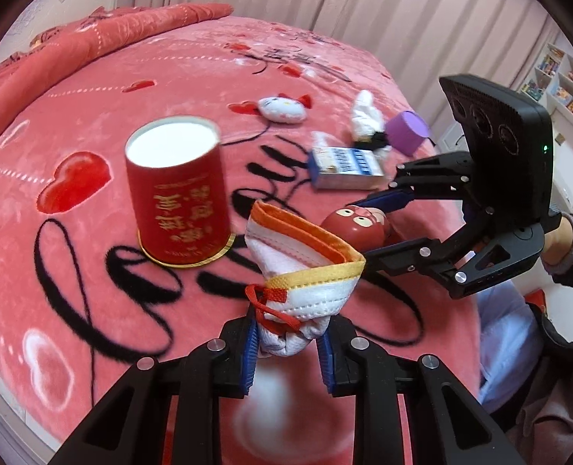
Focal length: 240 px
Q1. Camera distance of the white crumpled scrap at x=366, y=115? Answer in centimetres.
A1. 24.3 cm

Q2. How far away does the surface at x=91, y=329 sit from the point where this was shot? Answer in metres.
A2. 0.102 m

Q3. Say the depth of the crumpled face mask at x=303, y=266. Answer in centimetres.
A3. 8.7 cm

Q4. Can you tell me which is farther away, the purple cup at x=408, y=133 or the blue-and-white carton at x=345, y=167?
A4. the purple cup

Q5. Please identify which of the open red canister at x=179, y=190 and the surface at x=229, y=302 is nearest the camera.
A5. the open red canister at x=179, y=190

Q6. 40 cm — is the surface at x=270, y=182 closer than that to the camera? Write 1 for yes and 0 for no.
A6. 1

